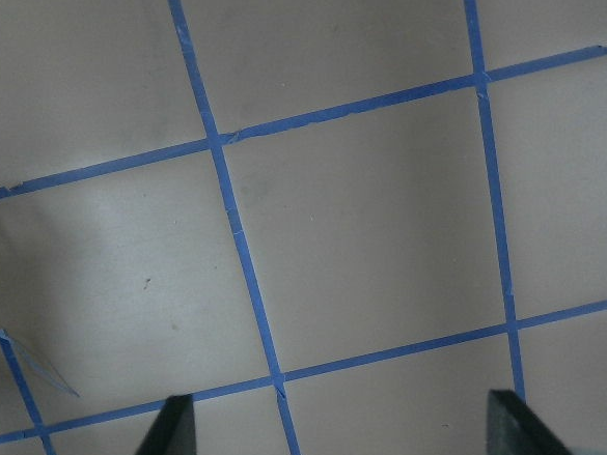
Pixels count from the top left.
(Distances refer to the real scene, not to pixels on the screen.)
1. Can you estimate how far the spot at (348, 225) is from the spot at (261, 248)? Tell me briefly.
The distance is about 83 mm.
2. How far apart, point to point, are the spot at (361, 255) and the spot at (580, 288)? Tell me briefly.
Close to 221 mm.
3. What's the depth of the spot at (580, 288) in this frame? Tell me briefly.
I'd estimate 474 mm.
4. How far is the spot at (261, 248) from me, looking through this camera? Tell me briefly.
It's 453 mm away.
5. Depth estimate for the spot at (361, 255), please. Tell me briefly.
I'd estimate 458 mm.
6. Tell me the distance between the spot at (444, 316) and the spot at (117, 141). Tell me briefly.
That's roughly 348 mm.
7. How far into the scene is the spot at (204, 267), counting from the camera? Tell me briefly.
The camera is 455 mm from the spot at (204, 267).
